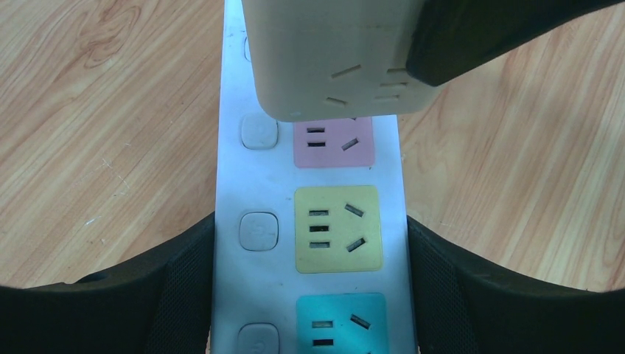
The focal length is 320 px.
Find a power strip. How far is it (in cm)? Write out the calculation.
Pixel: (311, 289)
Endpoints: (217, 177), (402, 177)
Span in the image = 402 - 217 = 185 px
Actual span ≈ 7.5 cm
Depth = focal length · actual span / span in the image = 320 · 7.5 / 185 = 13.0 cm
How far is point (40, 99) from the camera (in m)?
0.169
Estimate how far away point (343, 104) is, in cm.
8.5
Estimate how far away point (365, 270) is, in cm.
12.1
